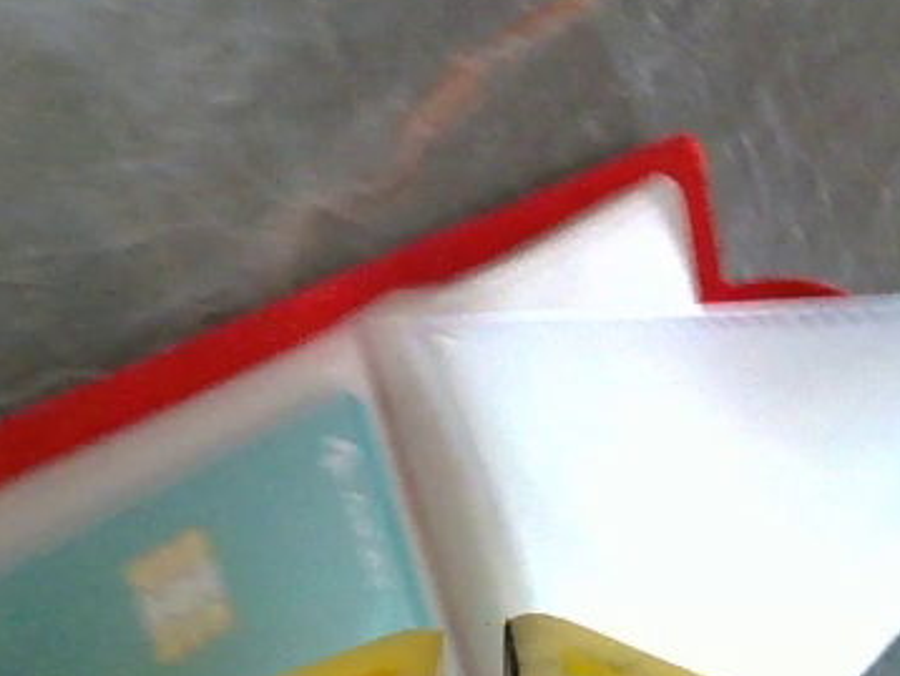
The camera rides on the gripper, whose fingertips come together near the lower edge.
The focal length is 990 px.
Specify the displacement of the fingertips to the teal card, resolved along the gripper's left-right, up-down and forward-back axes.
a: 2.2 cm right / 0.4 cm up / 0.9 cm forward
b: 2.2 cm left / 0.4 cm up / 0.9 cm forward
b
